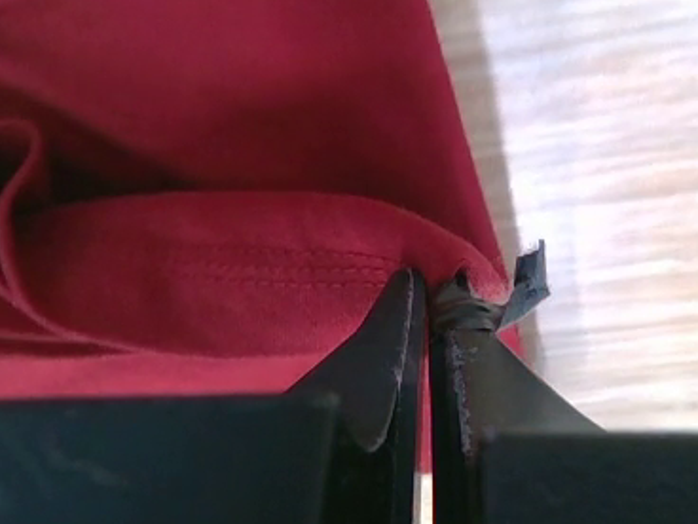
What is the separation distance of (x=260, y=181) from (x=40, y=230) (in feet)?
0.172

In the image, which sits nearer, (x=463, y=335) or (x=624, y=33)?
(x=463, y=335)

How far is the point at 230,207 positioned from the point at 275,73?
3.3 cm

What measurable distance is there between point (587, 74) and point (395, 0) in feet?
0.165

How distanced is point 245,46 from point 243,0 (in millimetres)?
11

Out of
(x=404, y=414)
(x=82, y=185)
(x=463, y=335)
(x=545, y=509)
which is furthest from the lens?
(x=82, y=185)

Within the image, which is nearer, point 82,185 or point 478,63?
point 478,63

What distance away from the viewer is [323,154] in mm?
185

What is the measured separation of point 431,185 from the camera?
18.4 cm

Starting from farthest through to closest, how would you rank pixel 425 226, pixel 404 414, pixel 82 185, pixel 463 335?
pixel 82 185
pixel 425 226
pixel 463 335
pixel 404 414

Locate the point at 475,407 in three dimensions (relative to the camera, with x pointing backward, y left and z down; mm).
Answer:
(-81, -14, 16)

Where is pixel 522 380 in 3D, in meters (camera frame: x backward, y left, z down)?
(-0.090, -0.021, 0.014)

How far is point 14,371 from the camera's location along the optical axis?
0.202m

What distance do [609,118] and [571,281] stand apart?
65mm

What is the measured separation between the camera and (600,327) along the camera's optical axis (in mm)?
245

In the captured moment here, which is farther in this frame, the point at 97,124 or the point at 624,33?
the point at 97,124

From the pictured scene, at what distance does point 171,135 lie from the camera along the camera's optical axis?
0.188 metres

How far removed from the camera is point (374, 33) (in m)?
0.161

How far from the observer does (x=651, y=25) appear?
0.515 ft

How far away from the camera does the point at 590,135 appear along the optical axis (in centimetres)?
18.3

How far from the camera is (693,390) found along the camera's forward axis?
0.270 meters

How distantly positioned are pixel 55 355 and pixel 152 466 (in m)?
0.169

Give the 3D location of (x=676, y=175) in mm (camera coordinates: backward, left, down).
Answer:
(-190, -88, -23)
